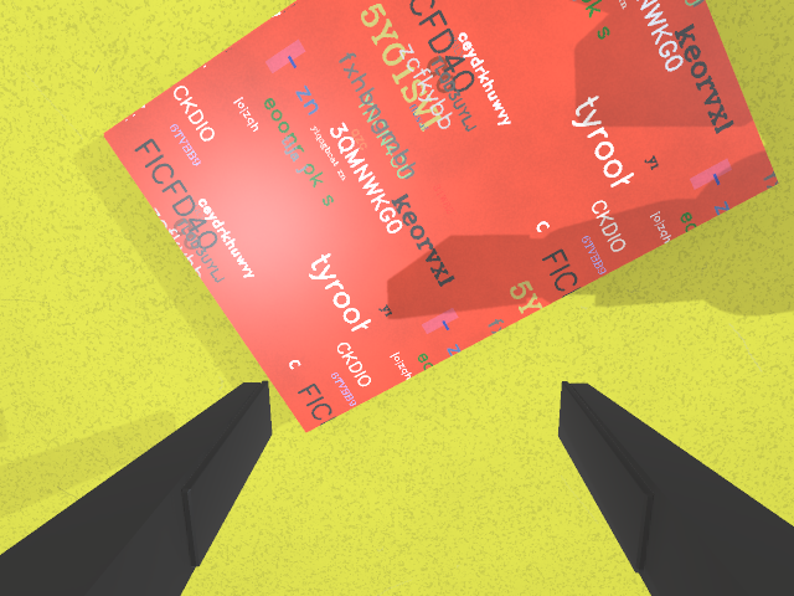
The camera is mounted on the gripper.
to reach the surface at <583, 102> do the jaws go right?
Yes.

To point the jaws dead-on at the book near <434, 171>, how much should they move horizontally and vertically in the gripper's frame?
Right 0.01 meters and up 0.05 meters.

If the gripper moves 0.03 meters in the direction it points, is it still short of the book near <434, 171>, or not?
Yes.

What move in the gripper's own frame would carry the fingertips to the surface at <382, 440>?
Left 0.01 meters, down 0.06 meters and forward 0.09 meters.

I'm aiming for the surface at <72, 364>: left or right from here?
Left.

